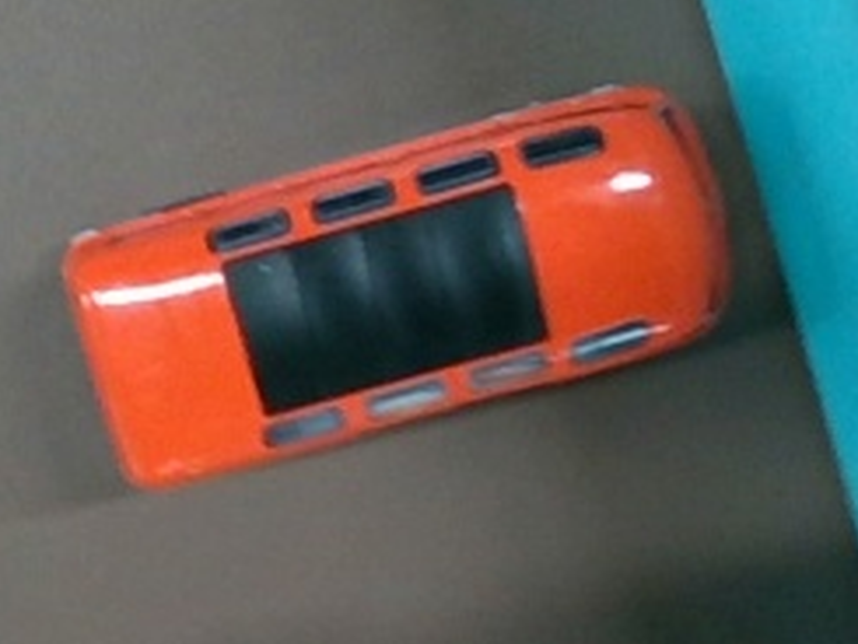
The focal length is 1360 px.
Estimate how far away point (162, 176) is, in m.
0.279
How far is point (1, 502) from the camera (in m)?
0.287
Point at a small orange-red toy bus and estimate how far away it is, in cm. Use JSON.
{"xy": [520, 250], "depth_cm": 23.1}
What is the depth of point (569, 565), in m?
0.292
